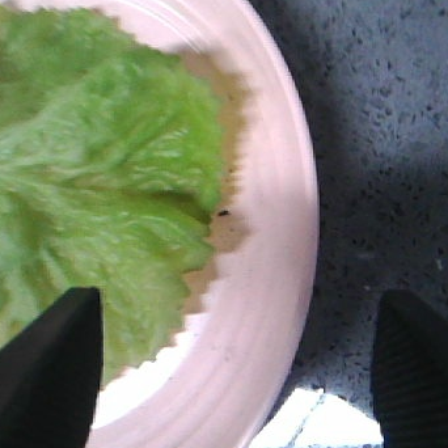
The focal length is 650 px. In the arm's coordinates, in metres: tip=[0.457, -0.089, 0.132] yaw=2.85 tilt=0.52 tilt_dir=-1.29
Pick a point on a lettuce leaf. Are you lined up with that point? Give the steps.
Lettuce leaf: pixel (49, 163)
Where the gripper would land: (299, 300)
Offset right in the image ≈ -0.078 m
Offset up in the image ≈ 0.038 m
Image right, in the arm's axes = (cos(yaw), sin(yaw)) = (cos(2.85), sin(2.85)) = (-0.958, 0.287)
Image up, in the arm's axes = (-sin(yaw), cos(yaw)) = (-0.287, -0.958)
Move = offset right × image right + offset up × image up = -0.078 × (-0.958, 0.287) + 0.038 × (-0.287, -0.958) = (0.064, -0.059) m
Target = tip + move = (0.457, -0.089) + (0.064, -0.059) = (0.521, -0.148) m
Length of the move = √(0.064² + (-0.059)²) = 0.087 m
Lined up (within 0.02 m)? 0.087 ≥ 0.02, so no
